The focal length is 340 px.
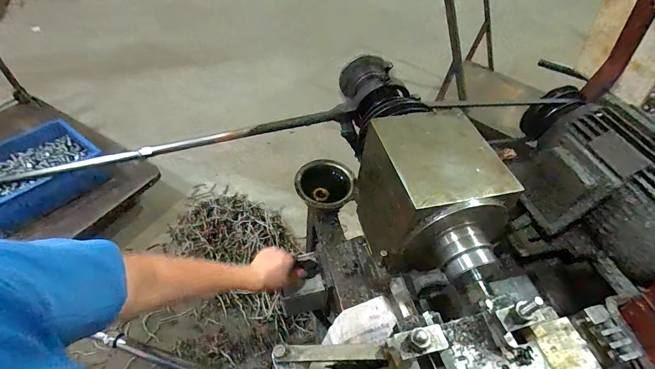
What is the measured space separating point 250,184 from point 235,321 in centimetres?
72.1

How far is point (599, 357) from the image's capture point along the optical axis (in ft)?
1.456

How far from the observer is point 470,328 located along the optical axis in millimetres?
417

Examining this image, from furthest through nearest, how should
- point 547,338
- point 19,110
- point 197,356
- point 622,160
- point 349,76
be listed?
point 19,110 → point 197,356 → point 349,76 → point 622,160 → point 547,338

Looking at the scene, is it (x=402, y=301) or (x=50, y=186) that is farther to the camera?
(x=50, y=186)

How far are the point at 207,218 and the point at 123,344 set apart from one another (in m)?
1.088

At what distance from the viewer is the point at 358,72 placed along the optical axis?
0.688 m

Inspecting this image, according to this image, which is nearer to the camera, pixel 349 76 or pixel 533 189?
pixel 533 189

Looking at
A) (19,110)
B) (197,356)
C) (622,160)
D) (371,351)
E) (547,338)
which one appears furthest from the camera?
(19,110)

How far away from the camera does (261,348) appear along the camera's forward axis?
126.1 centimetres

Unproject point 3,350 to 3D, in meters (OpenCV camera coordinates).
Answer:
(-0.188, 0.097, 0.199)

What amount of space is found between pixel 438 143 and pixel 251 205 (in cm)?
114.2

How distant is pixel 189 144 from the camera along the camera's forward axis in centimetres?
59.5

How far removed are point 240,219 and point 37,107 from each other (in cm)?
123.2

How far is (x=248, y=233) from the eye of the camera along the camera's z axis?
1367 millimetres

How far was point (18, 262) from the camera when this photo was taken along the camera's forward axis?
9.31 inches

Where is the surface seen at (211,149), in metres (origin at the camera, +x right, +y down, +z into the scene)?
(-0.633, -0.191, 1.874)

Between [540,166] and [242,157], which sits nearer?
[540,166]

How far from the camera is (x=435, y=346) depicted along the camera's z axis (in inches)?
14.13

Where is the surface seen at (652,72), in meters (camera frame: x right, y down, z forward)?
(0.669, -0.229, 0.706)

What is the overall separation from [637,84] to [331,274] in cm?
77.2

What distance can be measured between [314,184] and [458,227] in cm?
39.5

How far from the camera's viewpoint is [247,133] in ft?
2.001
